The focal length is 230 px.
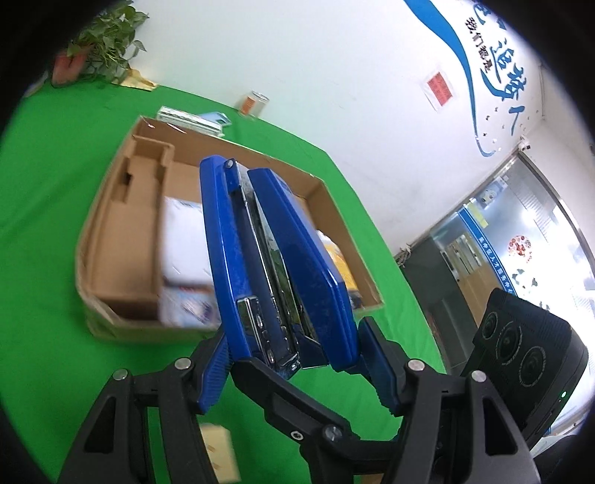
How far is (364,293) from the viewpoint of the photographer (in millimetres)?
429

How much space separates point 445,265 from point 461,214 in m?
0.613

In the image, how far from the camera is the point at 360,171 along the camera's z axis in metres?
1.303

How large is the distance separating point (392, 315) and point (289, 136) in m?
0.849

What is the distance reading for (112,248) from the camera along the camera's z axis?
184mm

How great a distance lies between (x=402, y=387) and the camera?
0.070 m

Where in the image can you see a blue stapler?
[275, 260]

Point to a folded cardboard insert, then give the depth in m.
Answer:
(145, 167), 0.277 m

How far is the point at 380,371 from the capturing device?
84 mm

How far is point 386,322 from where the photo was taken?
0.517 m

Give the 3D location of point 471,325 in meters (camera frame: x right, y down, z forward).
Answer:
(1.840, 0.725, 1.844)

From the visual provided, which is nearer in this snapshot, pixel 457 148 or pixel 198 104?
pixel 198 104

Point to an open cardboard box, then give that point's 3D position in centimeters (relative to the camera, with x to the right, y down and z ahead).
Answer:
(111,238), at (-20.5, -2.0, 18.8)

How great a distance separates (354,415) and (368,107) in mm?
1208

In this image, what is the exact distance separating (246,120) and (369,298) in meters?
0.774

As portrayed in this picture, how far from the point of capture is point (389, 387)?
0.244 feet

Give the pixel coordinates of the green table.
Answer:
(44, 208)

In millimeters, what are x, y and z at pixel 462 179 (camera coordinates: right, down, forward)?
(1538, -727, 1647)

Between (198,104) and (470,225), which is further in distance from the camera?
(470,225)

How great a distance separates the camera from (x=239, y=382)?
95 mm

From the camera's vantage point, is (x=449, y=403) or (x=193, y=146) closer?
(x=449, y=403)
